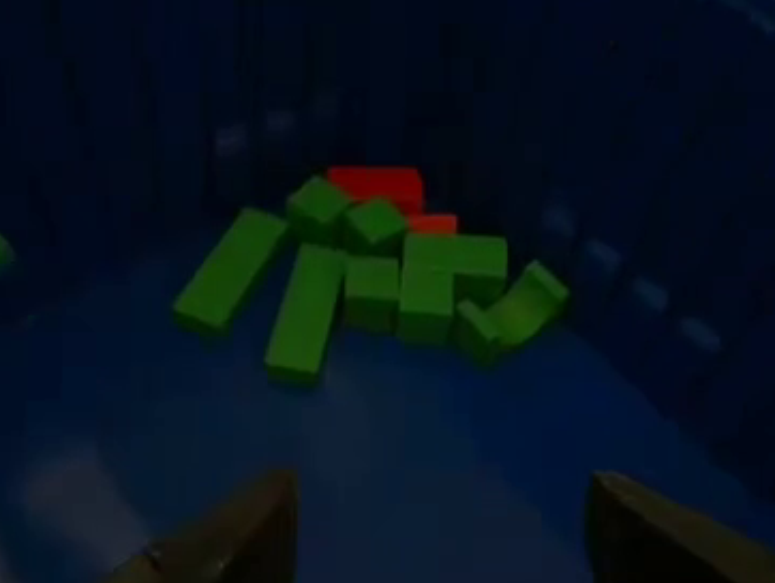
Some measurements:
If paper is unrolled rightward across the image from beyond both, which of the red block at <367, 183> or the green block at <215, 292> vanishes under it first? the green block
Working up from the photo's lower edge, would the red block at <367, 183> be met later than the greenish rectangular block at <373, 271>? yes
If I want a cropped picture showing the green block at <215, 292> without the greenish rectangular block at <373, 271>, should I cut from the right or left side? right
